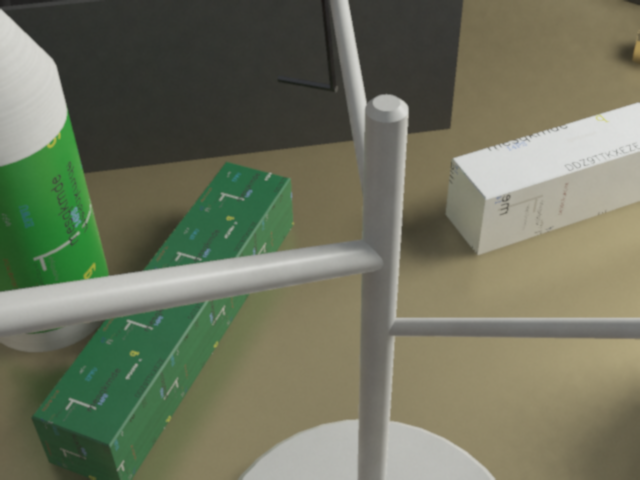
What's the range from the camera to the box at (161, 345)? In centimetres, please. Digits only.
44.5

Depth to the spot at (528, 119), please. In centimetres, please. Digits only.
63.0

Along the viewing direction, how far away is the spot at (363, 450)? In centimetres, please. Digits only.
33.5

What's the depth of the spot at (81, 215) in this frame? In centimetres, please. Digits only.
45.9

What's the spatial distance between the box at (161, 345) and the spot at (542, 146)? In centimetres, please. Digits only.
24.7

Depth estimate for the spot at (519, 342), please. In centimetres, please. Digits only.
49.2

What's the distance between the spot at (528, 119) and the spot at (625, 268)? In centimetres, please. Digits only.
14.4

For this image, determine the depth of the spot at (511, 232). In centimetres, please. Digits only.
53.6

